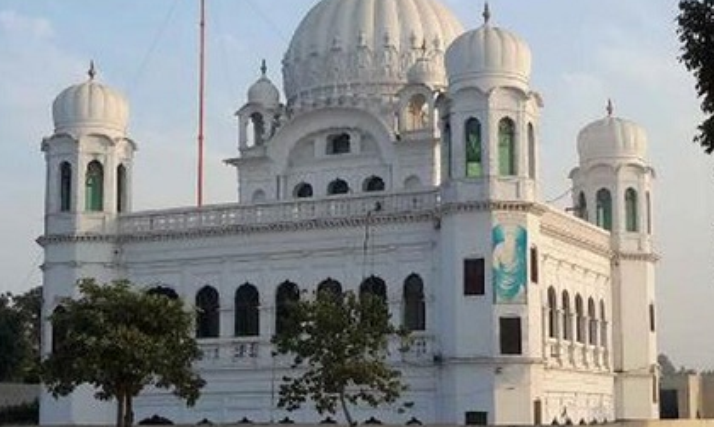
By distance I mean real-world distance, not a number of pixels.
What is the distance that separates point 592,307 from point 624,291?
3138 millimetres

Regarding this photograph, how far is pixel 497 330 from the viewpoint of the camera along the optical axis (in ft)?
132

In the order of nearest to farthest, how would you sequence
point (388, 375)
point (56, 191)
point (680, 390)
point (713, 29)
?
point (713, 29), point (388, 375), point (56, 191), point (680, 390)

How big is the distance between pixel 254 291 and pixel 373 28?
37.1 ft

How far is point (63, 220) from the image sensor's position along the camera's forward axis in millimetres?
46941

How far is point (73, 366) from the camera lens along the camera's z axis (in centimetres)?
3225

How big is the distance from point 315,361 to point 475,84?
1307 cm

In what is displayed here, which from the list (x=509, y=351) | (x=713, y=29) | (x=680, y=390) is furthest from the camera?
(x=680, y=390)

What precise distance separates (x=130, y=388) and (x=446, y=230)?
12164mm

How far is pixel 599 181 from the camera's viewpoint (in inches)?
2068

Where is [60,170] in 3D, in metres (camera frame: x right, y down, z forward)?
(-9.72, -1.39, 47.81)

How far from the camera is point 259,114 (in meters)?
52.9

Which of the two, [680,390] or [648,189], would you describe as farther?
[680,390]

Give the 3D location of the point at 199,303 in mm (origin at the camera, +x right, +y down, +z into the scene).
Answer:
(-4896, 2804, 45577)

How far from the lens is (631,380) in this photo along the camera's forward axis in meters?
50.4

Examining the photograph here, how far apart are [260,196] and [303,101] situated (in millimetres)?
3659

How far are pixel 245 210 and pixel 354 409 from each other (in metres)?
7.34

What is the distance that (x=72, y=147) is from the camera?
4768 cm

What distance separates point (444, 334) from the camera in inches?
1623

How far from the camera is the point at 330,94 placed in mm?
50356

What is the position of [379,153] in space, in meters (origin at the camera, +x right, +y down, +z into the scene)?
(0.77, -2.01, 49.37)

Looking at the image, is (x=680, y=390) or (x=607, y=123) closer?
(x=607, y=123)
